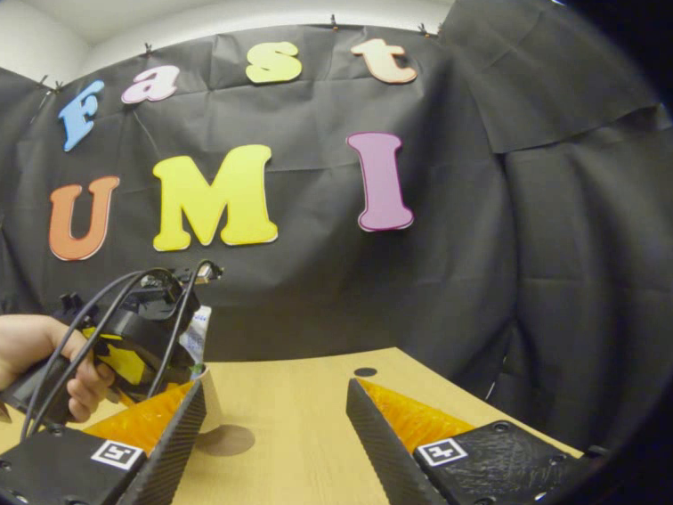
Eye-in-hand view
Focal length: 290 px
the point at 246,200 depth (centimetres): 72.5
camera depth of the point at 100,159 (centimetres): 68.6
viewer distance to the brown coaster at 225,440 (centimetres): 32.8
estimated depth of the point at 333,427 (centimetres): 38.6
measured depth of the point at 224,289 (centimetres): 70.1
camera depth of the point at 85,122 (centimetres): 68.1
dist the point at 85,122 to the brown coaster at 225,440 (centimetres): 129.9
